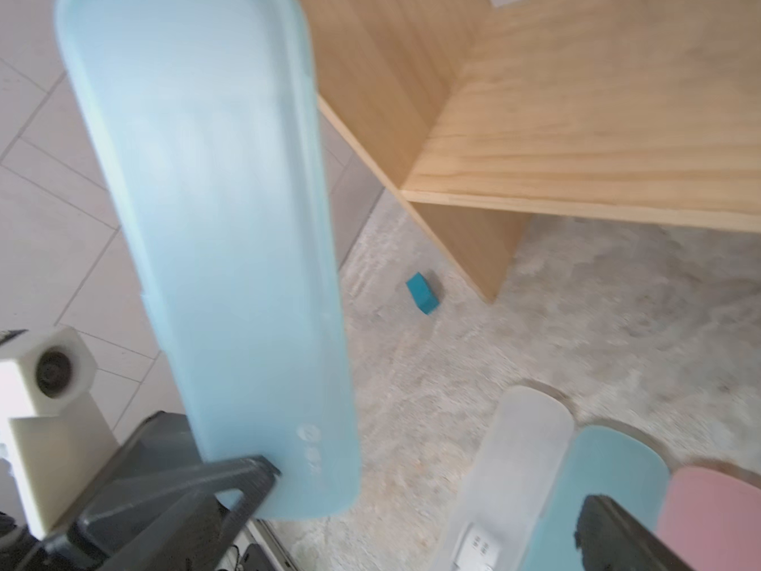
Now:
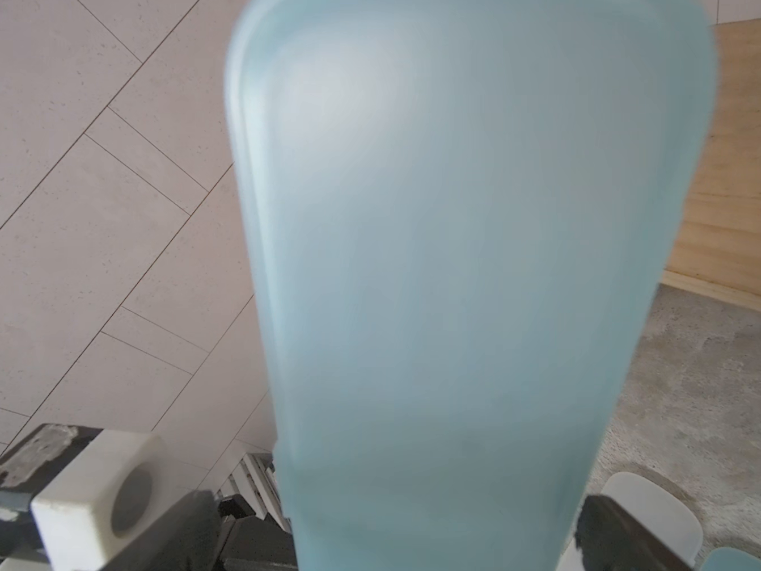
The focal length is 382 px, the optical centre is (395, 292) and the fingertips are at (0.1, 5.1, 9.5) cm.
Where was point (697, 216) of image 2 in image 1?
[497, 150]
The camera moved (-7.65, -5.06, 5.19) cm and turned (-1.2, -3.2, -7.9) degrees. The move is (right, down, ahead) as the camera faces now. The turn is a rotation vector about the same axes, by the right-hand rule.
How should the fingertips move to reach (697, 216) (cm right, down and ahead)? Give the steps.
In image 1: (497, 150)
Lens distortion: small
With the camera's turn undone = (497, 150) rotated by (1.2, 3.2, 7.9) degrees = (541, 155)
Shift in x = 541 − 697 = -156 px
Pixels from centre = 541 − 395 = 146 px
Depth = (focal length × move right − pixels from centre × move ahead) ÷ shift = (382 × (-7.65) − 146 × 5.19) ÷ (-156) = (-2922.3 − 757.74) ÷ (-156) = -3680.04 ÷ (-156) = 23.6 cm
Right of the camera ≈ 18.7 cm
Down from the camera ≈ -4.4 cm
From the fingertips = (right, down, depth) − fingertips = (18.7, -4.4, 23.6) − (0.1, 5.1, 9.5) = (18.6, -9.5, 14.1) cm
Between the fingers? no
